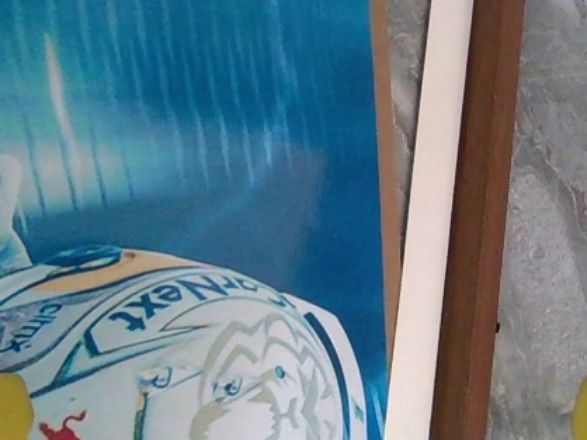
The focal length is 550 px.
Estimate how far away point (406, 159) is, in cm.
20.6
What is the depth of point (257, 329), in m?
0.167
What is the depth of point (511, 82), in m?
0.222
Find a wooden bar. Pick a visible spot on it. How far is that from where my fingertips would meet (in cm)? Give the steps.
Where the fingertips would meet: pixel (301, 406), depth ≈ 9.3 cm
Wooden bar: pixel (497, 30), depth ≈ 21.8 cm
Ahead = object depth - fingertip depth = 21.8 - 9.3 = 12.5 cm
Right of the fingertips ≈ 8.0 cm
Down from the fingertips ≈ -10.2 cm
Straight-line distance = sqrt(ahead^2 + right^2 + down^2) = sqrt(12.5^2 + 8.0^2 + (-10.2)^2) = 18.0 cm
